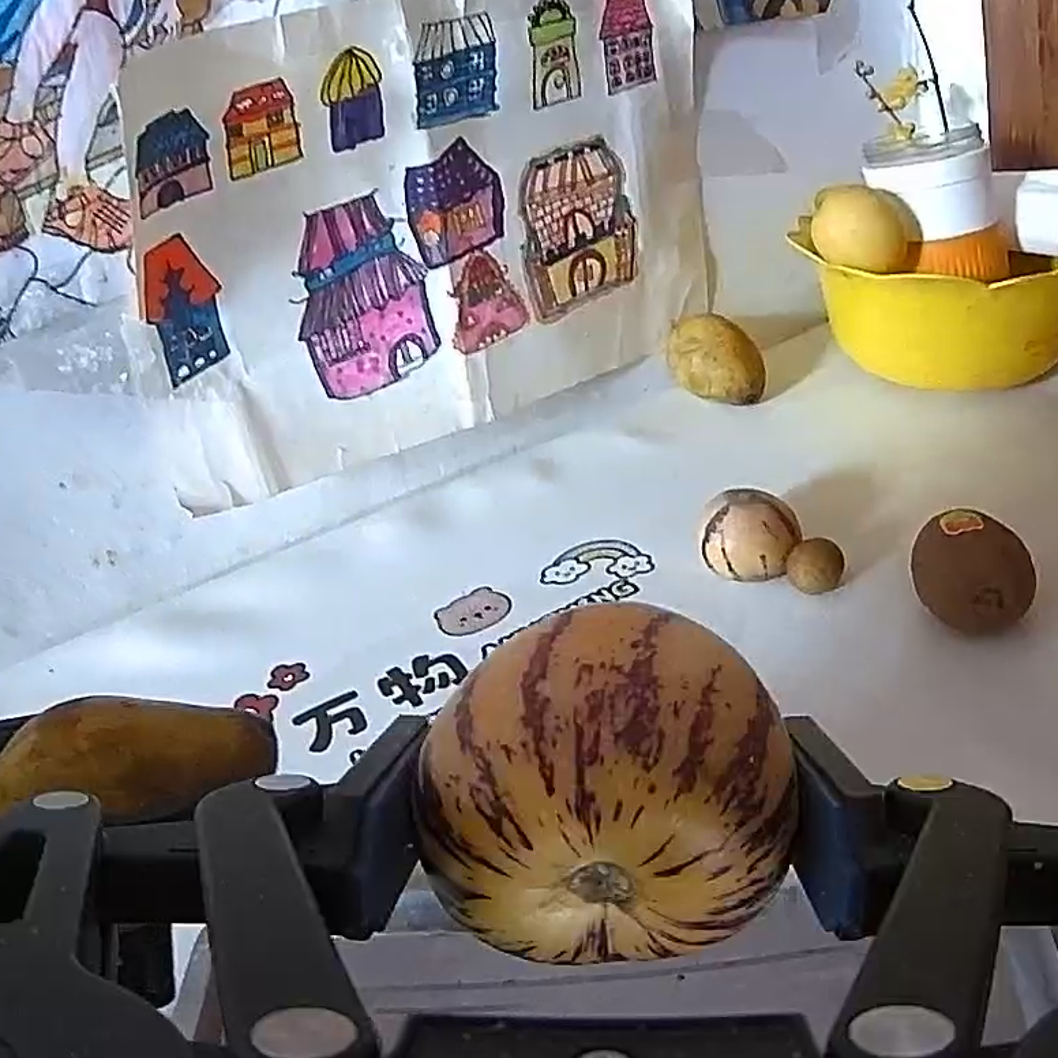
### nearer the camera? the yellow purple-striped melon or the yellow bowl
The yellow purple-striped melon.

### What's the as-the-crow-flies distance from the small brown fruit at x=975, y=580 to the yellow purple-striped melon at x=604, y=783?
35.8 cm.

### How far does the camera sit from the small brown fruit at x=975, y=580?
42.7 cm.

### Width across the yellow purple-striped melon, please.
4.4 cm.

